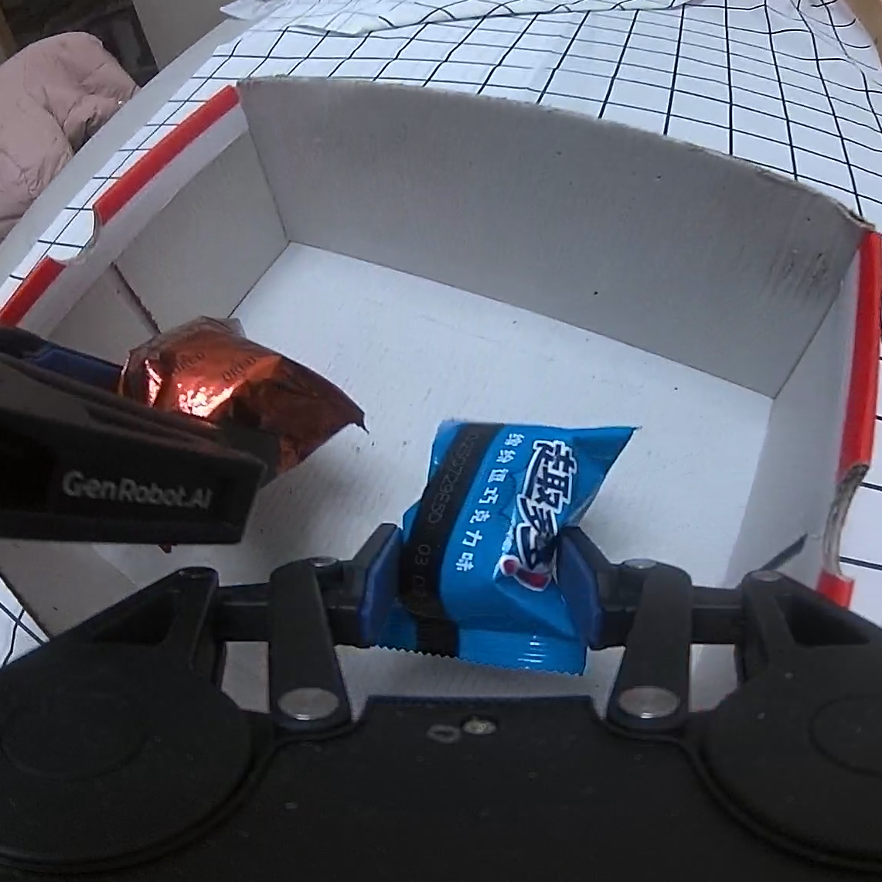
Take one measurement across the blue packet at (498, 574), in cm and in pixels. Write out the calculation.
True span ≈ 6.1 cm
Edge pixels: (481, 662), (528, 425)
Apparent span = √((528 - 481)² + (662 - 425)²) = 242 px
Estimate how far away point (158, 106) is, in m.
0.452
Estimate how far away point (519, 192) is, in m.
0.223
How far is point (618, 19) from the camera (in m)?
0.476
